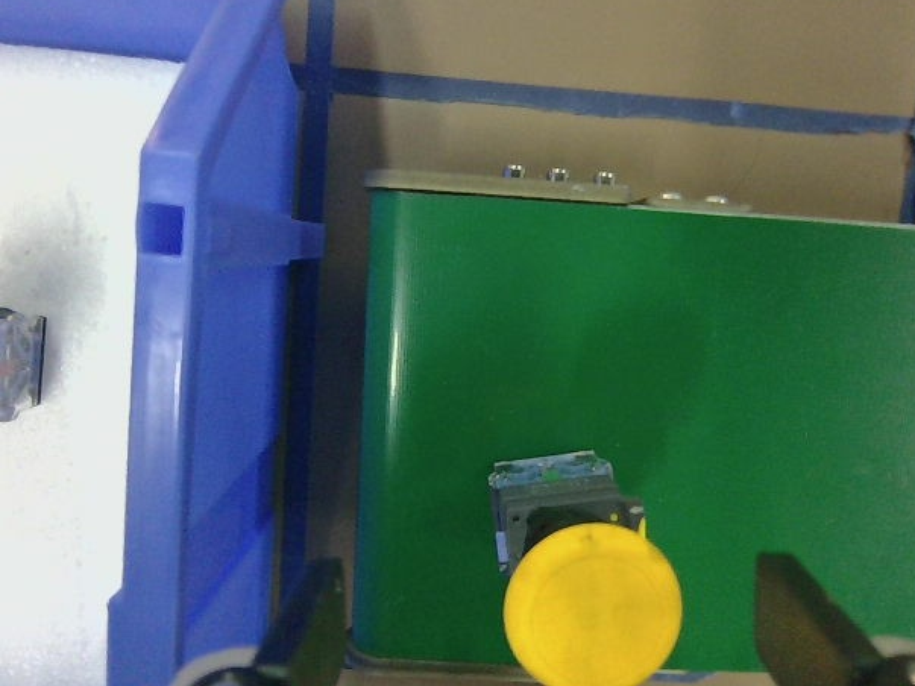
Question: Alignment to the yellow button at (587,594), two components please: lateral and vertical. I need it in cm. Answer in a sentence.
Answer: The sideways and vertical offset from the gripper's axis to the yellow button at (587,594) is 1.0 cm to the right and 0.2 cm down.

